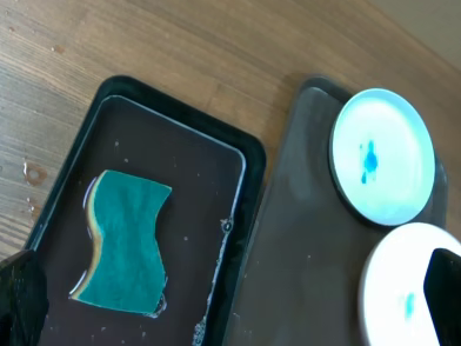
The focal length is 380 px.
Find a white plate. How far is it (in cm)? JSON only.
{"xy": [382, 165], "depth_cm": 53.5}
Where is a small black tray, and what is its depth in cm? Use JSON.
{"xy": [147, 138], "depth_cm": 39.3}
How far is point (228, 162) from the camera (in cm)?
42.8
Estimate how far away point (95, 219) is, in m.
0.327
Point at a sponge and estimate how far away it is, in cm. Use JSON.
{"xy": [121, 286], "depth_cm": 32.0}
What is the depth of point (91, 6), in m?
0.410
